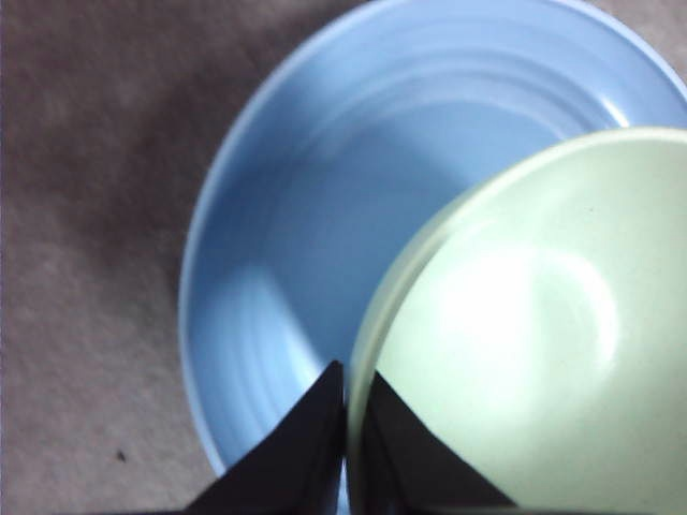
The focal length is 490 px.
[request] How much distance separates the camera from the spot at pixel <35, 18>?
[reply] Roughly 14.4 cm
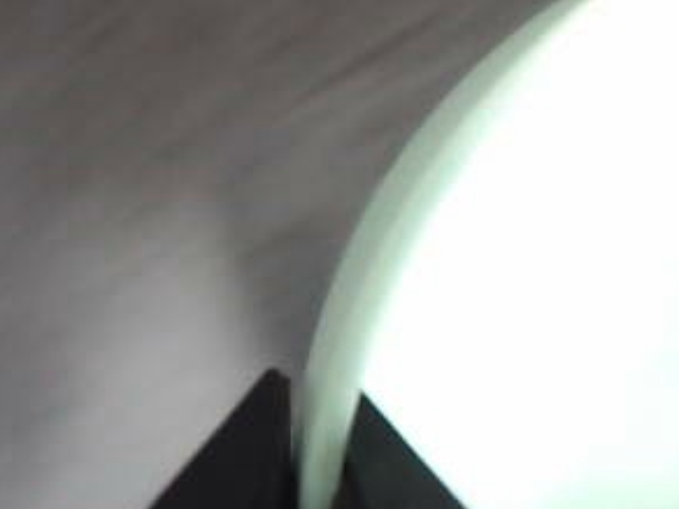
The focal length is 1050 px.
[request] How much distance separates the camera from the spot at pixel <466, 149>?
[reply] Roughly 9.8 cm
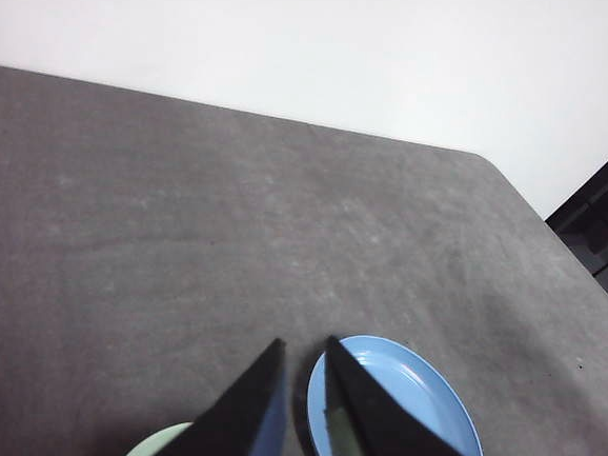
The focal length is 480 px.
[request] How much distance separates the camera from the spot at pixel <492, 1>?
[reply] Roughly 83.2 cm
